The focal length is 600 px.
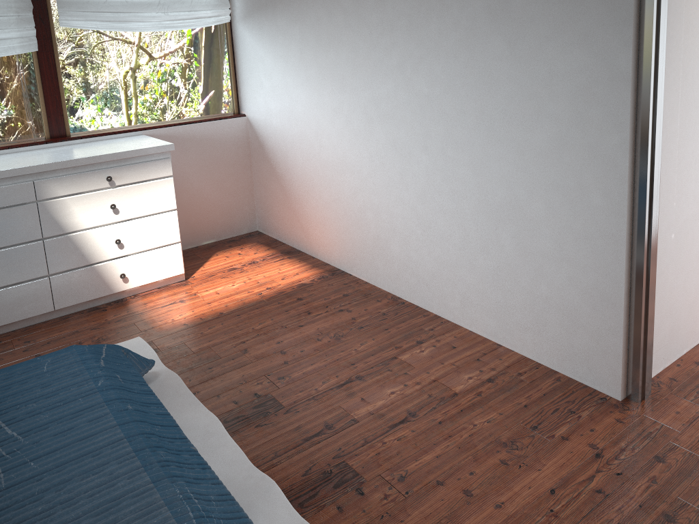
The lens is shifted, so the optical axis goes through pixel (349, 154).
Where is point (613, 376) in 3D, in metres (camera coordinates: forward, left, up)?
(2.32, -1.03, -0.87)

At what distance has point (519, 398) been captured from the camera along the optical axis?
93.2 inches

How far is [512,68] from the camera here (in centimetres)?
247

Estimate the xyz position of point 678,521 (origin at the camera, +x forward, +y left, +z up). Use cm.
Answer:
(175, -97, -108)

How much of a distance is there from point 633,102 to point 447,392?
53.0 inches

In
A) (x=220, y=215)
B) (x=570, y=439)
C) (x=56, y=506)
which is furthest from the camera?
(x=220, y=215)

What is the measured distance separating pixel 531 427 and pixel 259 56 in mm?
2935

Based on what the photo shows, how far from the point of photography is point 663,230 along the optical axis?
92.7 inches

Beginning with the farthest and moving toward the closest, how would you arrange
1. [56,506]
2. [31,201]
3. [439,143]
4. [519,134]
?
[31,201]
[439,143]
[519,134]
[56,506]

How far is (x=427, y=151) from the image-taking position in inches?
117

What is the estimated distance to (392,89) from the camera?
3.11m

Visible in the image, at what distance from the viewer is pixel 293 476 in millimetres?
2018

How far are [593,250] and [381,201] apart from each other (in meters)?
1.29

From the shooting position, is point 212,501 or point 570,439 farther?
point 570,439

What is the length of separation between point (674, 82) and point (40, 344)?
318cm

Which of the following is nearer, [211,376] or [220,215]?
[211,376]

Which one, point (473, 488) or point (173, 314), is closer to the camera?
point (473, 488)

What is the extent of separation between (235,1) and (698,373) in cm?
359

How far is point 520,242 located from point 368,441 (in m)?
1.03

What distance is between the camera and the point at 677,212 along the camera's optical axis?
7.91 feet

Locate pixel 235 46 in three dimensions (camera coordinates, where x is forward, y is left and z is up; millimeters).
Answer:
(4477, 854, 807)

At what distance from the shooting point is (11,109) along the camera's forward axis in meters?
3.69

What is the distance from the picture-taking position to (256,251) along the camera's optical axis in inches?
166
